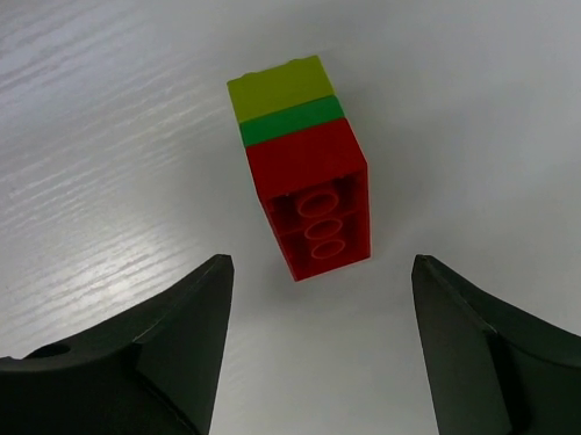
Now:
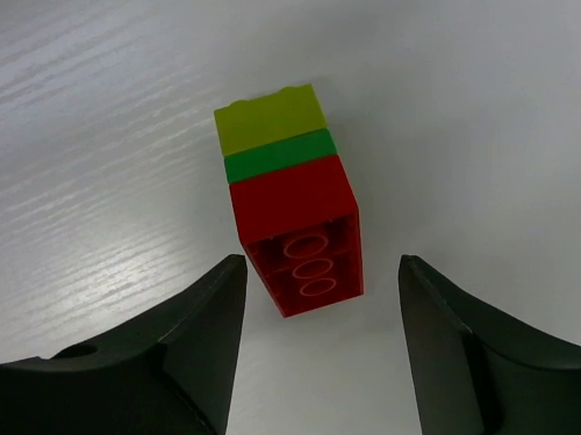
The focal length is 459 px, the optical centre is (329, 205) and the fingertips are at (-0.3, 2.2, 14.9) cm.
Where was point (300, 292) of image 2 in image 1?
[311, 254]
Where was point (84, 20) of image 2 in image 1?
[97, 2]
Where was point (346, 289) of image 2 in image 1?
[354, 251]
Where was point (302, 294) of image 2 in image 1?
[313, 256]
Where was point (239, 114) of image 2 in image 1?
[251, 84]
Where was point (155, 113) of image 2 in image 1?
[166, 90]
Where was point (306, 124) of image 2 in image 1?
[314, 92]
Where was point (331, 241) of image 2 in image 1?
[341, 200]
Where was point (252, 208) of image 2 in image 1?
[269, 167]
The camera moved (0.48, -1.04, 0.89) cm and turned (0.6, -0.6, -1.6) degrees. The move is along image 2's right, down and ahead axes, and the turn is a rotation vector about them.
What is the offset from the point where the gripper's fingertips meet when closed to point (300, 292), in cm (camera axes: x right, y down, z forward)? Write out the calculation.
Same point in image 1: (311, 254)
Lens distortion: small
With the camera's turn undone = (311, 254) rotated by (-0.6, 0.6, 1.6) degrees = (314, 258)
Disparity in y = 258 - 292 = -34 px
Pixels from centre = 258 - 205 = 53 px
Depth = (focal length * move down - pixels from centre * move ahead) / disparity = (459 * (-1.04) - 53 * 0.89) / (-34) = (-477.36 - 47.17) / (-34) = -524.53 / (-34) = 15.4 cm
Right of the camera = (x - centre x) * depth / focal length = (300 - 329) * 15.4 / 459 = -1.0 cm
Down from the camera = (y - centre y) * depth / focal length = (292 - 205) * 15.4 / 459 = 2.9 cm
From the fingertips = (right, down, depth) - fingertips = (-1.0, 2.9, 15.4) - (-0.3, 2.2, 14.9) = (-0.7, 0.7, 0.5) cm
If I closed now, would that point be between the fingertips? yes
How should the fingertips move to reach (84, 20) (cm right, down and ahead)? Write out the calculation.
Same point in image 1: (97, 2)
Lens distortion: small
With the camera's turn undone = (97, 2) rotated by (-0.6, 0.6, 1.6) degrees = (110, 2)
Disparity in x = 110 - 84 = 26 px
Pixels from centre = 110 - 329 = -219 px
Depth = (focal length * move right - pixels from centre * move ahead) / disparity = (459 * 0.48 - (-219) * 0.89) / 26 = (220.32 - (-194.91)) / 26 = 415.23 / 26 = 16.0 cm
Right of the camera: about -8.7 cm
Down from the camera: about -6.5 cm
From the fingertips = (right, down, depth) - fingertips = (-8.7, -6.5, 16.0) - (-0.3, 2.2, 14.9) = (-8.4, -8.7, 1.1) cm
If I closed now, would that point be between the fingertips? no
